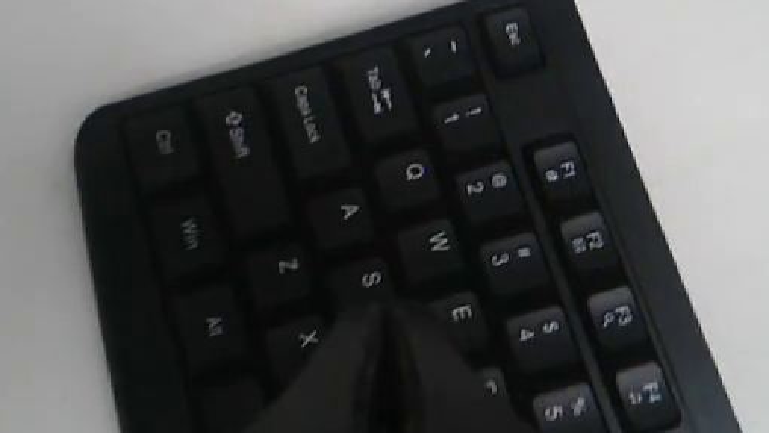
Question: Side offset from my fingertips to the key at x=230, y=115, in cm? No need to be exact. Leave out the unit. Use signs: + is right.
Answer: -4

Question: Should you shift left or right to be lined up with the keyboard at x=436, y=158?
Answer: right

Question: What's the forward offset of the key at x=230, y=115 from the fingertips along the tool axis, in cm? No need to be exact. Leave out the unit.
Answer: 9

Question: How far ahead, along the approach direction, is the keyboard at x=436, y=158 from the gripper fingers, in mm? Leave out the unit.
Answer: 79

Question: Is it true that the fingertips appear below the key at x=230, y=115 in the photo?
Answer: yes

